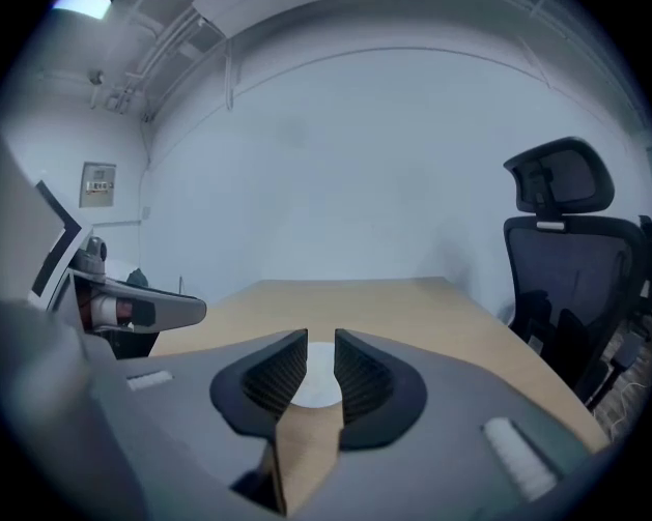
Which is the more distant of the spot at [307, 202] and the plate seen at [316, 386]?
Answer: The spot at [307, 202]
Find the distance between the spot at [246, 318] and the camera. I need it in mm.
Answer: 452mm
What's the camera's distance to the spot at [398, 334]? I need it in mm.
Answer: 331mm
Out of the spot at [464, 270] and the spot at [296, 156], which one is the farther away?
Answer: The spot at [296, 156]
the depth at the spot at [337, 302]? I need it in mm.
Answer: 539mm
